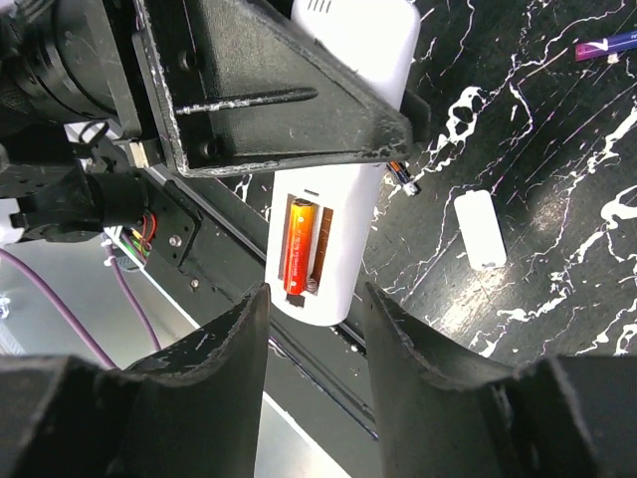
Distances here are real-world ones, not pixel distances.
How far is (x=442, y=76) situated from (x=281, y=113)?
0.722 ft

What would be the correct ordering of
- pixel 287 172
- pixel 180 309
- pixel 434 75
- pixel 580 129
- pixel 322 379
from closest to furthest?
pixel 287 172
pixel 580 129
pixel 434 75
pixel 322 379
pixel 180 309

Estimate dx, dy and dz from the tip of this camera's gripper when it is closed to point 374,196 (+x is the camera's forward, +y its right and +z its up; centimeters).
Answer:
(0.6, 2.3, 3.8)

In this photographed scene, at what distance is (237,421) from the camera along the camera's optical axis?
88mm

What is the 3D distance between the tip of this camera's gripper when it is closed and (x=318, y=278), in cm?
2.4

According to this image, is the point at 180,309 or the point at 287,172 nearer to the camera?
the point at 287,172

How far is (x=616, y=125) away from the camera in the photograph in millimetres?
259

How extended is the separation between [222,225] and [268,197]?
0.073m

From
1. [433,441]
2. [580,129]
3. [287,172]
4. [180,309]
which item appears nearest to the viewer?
[433,441]

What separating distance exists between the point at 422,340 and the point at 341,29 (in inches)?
3.82

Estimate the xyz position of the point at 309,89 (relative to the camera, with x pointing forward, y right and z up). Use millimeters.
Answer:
(126, -4, 50)

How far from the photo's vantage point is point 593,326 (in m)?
0.282

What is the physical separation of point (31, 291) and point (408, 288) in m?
0.643

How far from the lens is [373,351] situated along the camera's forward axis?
0.387ft

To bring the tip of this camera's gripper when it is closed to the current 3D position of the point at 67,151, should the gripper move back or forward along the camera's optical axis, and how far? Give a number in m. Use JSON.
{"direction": "forward", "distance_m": 0.078}

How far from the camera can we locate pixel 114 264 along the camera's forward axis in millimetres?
516

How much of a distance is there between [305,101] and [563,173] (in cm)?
23.2

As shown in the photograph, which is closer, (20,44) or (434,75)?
(20,44)

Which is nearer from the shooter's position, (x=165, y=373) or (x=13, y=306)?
(x=165, y=373)

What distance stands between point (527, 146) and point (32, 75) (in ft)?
0.987

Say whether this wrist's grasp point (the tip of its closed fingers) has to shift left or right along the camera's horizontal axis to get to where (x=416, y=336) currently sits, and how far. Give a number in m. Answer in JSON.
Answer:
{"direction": "right", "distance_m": 0.024}

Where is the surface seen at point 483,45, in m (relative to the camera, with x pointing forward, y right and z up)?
(0.288, 0.120, 0.148)

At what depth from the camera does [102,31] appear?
12.9cm

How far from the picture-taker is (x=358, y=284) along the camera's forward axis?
0.365 metres

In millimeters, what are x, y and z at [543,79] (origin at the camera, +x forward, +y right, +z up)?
(274, 157, 116)

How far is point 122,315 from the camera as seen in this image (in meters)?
0.535

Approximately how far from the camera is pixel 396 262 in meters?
0.345
